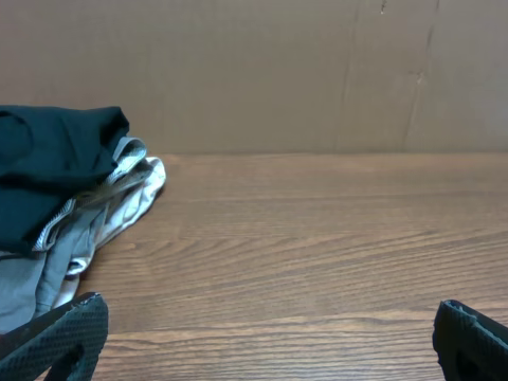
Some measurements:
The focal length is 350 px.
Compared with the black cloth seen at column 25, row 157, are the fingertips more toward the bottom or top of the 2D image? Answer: bottom
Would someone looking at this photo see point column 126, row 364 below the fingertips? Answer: yes
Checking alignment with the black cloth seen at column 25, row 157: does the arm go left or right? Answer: left
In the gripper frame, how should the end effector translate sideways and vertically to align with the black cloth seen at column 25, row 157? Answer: left 20.4cm, down 2.6cm
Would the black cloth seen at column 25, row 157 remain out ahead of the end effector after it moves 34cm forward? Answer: no
